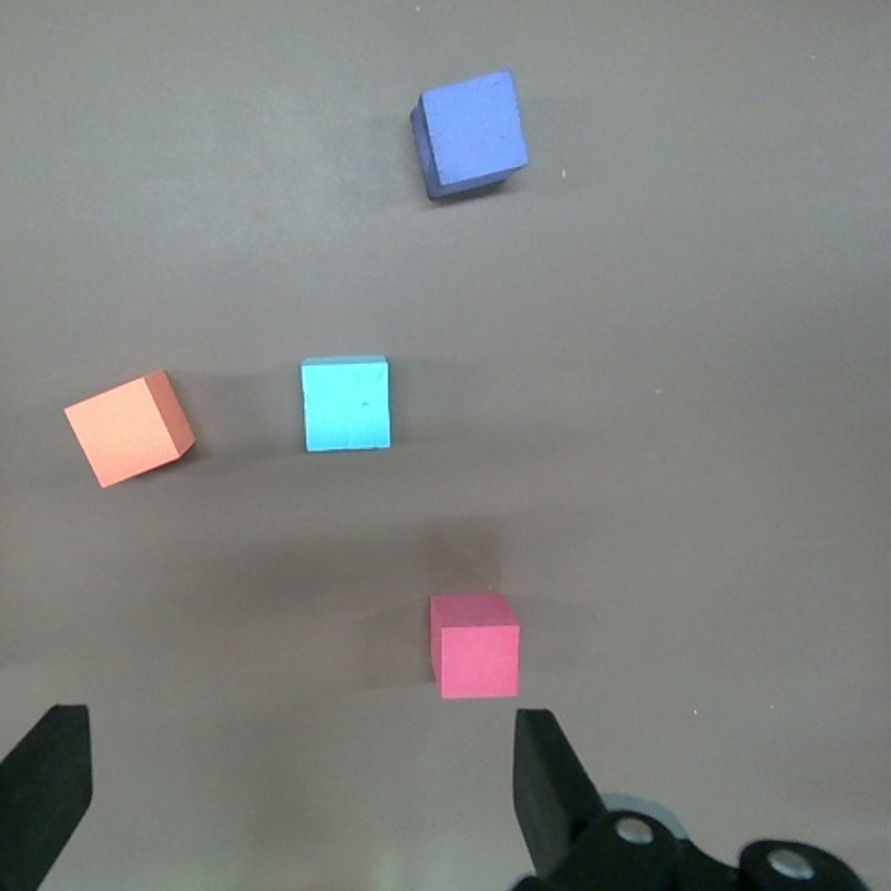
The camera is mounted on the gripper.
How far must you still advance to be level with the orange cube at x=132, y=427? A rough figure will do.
33 cm
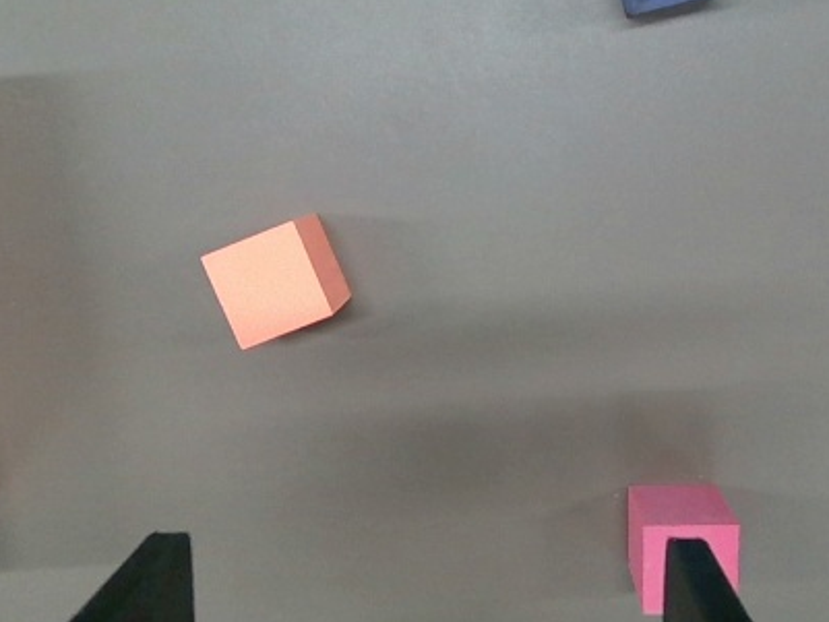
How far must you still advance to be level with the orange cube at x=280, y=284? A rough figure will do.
30 cm
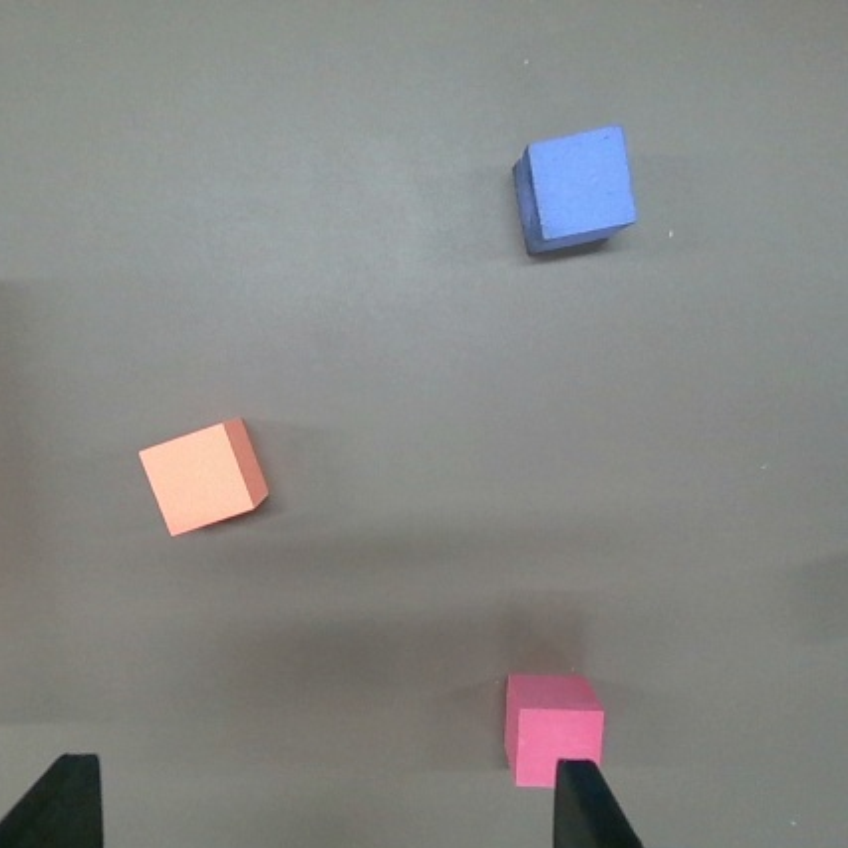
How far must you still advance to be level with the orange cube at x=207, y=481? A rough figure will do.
34 cm
